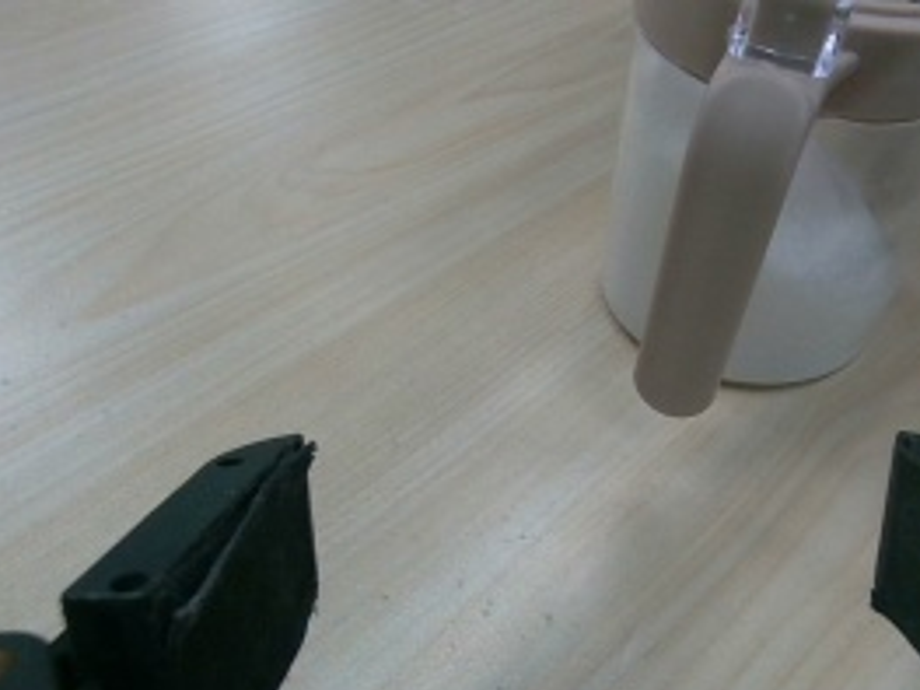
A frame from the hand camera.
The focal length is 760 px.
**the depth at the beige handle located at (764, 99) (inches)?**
4.7

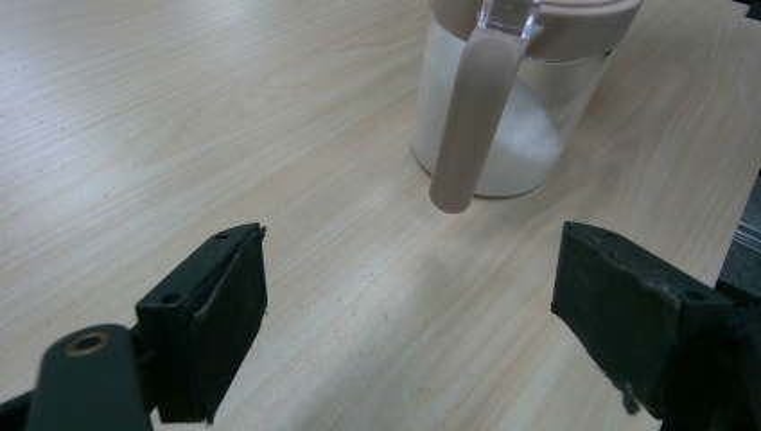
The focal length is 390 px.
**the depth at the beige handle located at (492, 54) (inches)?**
4.7

